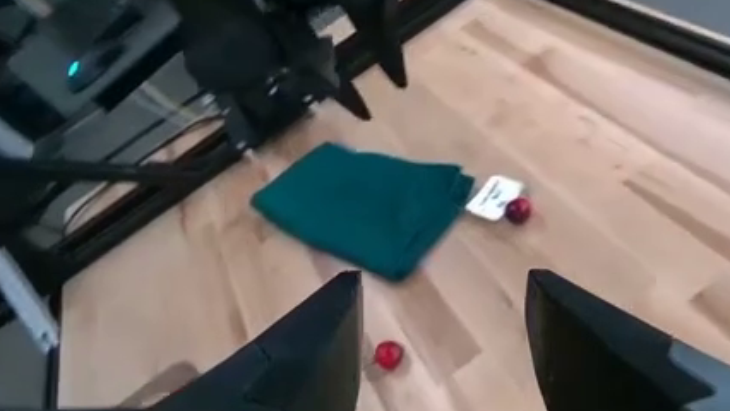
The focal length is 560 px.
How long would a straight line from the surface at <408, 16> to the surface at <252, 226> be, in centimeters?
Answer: 37.2cm
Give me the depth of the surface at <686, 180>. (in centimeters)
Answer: Maybe 43.1cm.
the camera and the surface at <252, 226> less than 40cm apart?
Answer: No.
